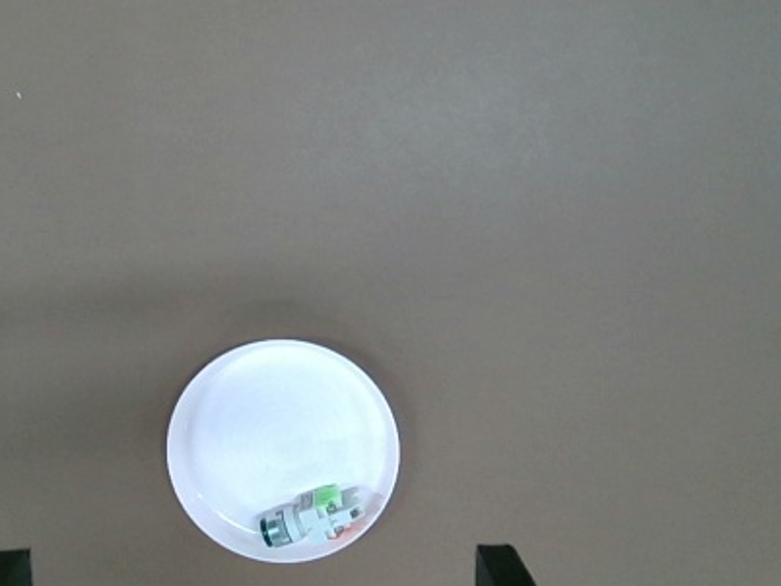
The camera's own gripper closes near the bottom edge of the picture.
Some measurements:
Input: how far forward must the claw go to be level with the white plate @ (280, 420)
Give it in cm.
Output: About 42.7 cm.
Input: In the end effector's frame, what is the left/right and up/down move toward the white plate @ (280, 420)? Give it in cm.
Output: 0.4 cm to the left / 9.6 cm down.
